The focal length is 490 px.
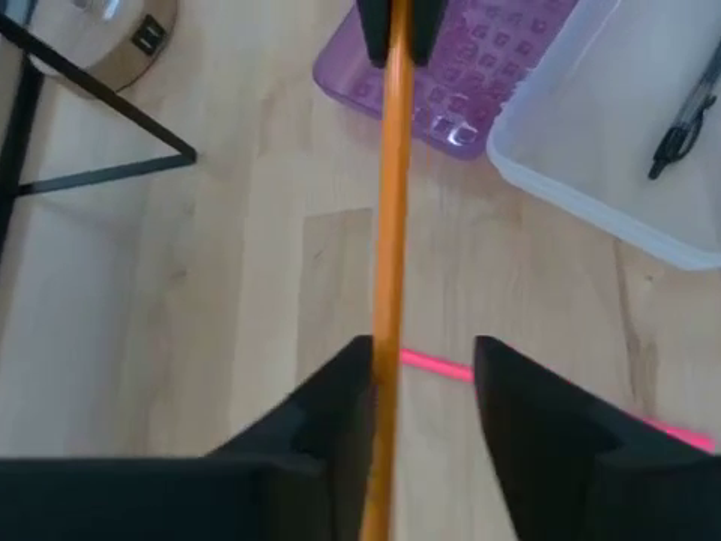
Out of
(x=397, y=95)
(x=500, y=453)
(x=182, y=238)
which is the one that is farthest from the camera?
(x=182, y=238)

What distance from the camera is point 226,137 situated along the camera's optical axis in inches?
14.88

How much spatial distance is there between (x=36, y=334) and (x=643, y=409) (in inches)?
16.87

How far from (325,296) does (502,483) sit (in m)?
0.225

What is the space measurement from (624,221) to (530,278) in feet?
0.189

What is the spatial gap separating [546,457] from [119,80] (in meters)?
0.477

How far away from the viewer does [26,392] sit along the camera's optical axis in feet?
1.252

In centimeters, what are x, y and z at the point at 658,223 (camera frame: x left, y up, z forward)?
(-15.4, 2.4, 24.2)

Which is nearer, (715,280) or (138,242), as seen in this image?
(715,280)

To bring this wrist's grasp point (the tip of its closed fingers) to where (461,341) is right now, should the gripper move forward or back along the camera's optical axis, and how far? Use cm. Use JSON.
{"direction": "forward", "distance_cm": 15.8}

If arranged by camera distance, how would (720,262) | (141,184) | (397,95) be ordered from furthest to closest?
1. (141,184)
2. (720,262)
3. (397,95)

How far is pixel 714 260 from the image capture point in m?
0.205

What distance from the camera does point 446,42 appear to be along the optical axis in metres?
0.320

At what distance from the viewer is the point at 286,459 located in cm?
5.8

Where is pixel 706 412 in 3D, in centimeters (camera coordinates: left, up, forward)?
(-16.0, -6.6, 21.5)

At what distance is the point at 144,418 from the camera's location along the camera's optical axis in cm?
33.2

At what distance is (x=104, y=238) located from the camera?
398 mm

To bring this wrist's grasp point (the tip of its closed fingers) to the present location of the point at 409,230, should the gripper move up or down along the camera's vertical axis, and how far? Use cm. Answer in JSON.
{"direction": "up", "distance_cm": 4.4}

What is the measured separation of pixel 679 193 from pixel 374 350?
0.223 m

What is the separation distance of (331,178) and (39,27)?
34.1 cm

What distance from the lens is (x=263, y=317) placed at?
319mm

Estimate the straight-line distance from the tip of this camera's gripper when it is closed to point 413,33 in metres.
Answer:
0.081

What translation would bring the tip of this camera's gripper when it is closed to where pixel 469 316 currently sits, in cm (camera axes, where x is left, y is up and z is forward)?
(-4.6, -0.6, 16.0)

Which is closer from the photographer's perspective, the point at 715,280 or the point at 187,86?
the point at 715,280

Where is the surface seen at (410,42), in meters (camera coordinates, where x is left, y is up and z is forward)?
(-0.013, 0.058, 0.123)

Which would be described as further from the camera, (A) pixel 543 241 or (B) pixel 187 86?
(B) pixel 187 86

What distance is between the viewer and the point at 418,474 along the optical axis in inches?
10.08
